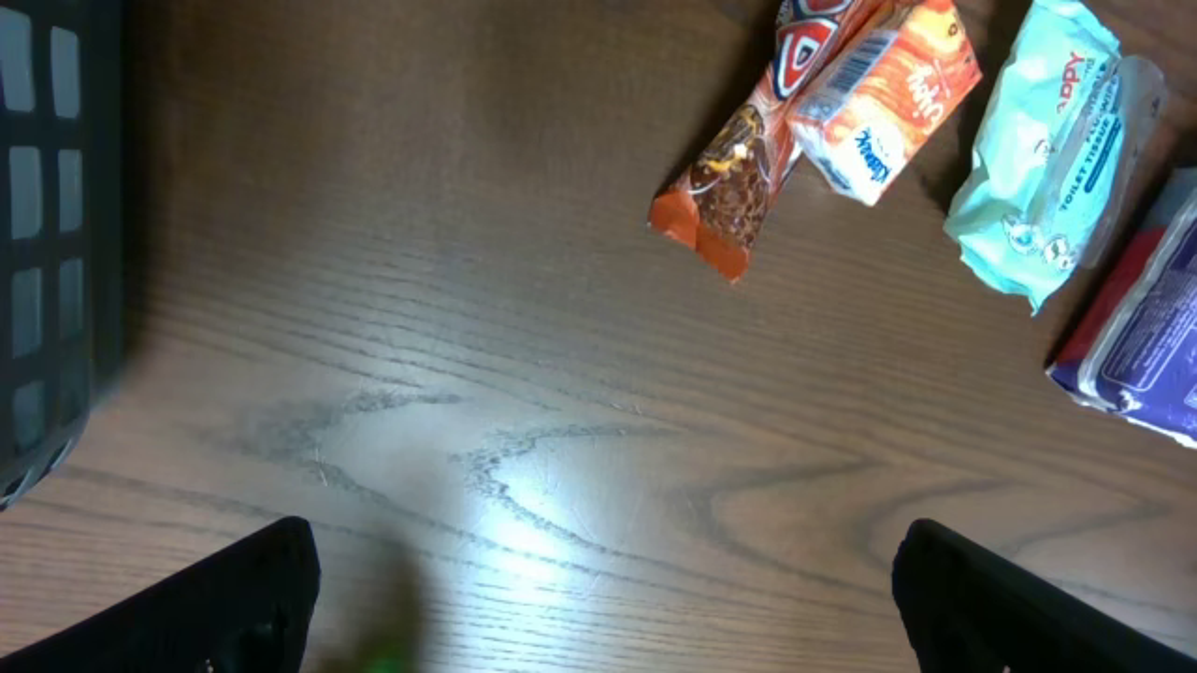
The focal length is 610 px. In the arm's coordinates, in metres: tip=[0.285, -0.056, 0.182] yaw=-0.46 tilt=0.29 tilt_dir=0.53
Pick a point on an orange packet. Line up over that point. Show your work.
Orange packet: pixel (883, 96)
Going straight down, the gripper lands at: (535, 321)
Offset right in the picture ≈ 0.134 m
Offset up in the picture ≈ 0.094 m
Picture right, in the arm's axes = (cos(yaw), sin(yaw)) = (cos(-0.46), sin(-0.46)) = (0.896, -0.444)
Picture up, in the arm's axes = (-sin(yaw), cos(yaw)) = (0.444, 0.896)
Move = offset right * picture right + offset up * picture up = 0.134 * (0.896, -0.444) + 0.094 * (0.444, 0.896) = (0.162, 0.025) m
New position = tip + move = (0.285, -0.056) + (0.162, 0.025) = (0.447, -0.031) m
Length of the move = sqrt(0.162^2 + 0.025^2) = 0.164 m
Lined up to begin with (within 0.02 m)? 0.164 >= 0.02, so no
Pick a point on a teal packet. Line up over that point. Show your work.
Teal packet: pixel (1078, 96)
Going straight down, the gripper lands at: (535, 321)
Offset right in the picture ≈ 0.227 m
Offset up in the picture ≈ 0.099 m
Picture right, in the arm's axes = (cos(yaw), sin(yaw)) = (cos(-0.46), sin(-0.46)) = (0.896, -0.444)
Picture up, in the arm's axes = (-sin(yaw), cos(yaw)) = (0.444, 0.896)
Move = offset right * picture right + offset up * picture up = 0.227 * (0.896, -0.444) + 0.099 * (0.444, 0.896) = (0.247, -0.012) m
New position = tip + move = (0.285, -0.056) + (0.247, -0.012) = (0.532, -0.068) m
Length of the move = sqrt(0.247^2 + (-0.012)^2) = 0.247 m
Lined up to begin with (within 0.02 m)? 0.247 >= 0.02, so no
